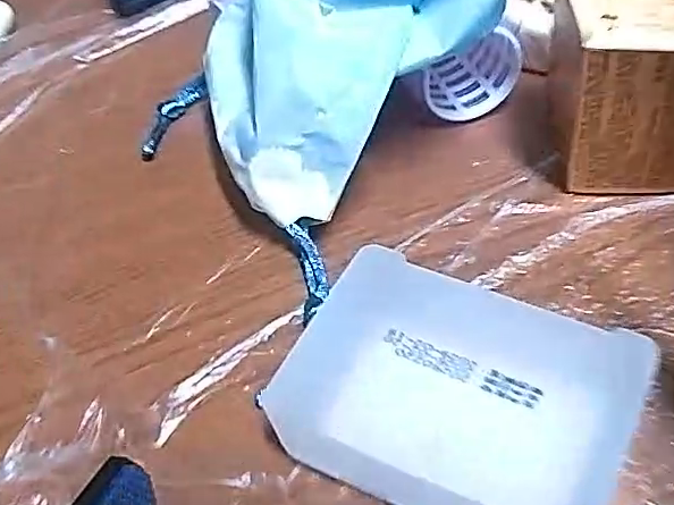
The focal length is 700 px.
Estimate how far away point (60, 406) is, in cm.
17.9
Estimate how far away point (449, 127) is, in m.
0.243
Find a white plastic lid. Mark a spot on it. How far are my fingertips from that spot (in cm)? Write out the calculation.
Where the fingertips would meet: at (434, 461), depth ≈ 13.1 cm
White plastic lid: at (462, 406), depth ≈ 14.9 cm
Forward = object depth - fingertip depth = 14.9 - 13.1 = 1.8 cm
Right of the fingertips ≈ 0.6 cm
Down from the fingertips ≈ -0.7 cm
Straight-line distance = sqrt(forward^2 + right^2 + down^2) = sqrt(1.8^2 + 0.6^2 + (-0.7)^2) = 2.0 cm
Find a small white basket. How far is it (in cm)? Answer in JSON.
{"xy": [471, 83], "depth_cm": 23.3}
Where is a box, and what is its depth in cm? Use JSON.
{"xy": [655, 83], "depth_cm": 18.2}
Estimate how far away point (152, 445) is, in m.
0.171
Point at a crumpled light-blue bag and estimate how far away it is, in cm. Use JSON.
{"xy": [357, 3], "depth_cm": 18.3}
